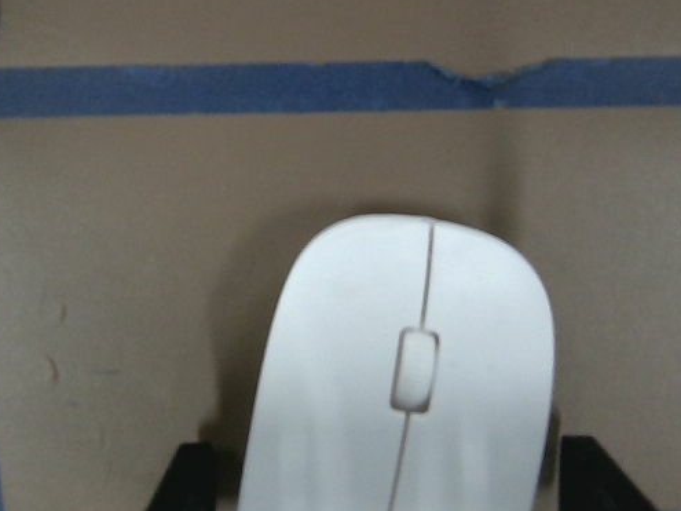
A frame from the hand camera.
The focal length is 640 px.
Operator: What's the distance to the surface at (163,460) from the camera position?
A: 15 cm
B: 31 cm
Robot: A
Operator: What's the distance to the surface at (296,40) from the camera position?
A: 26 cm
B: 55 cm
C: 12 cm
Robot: C
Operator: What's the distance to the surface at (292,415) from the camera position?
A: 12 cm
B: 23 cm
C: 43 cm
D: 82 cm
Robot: A
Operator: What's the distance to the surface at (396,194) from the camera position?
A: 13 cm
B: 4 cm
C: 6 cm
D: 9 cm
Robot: A
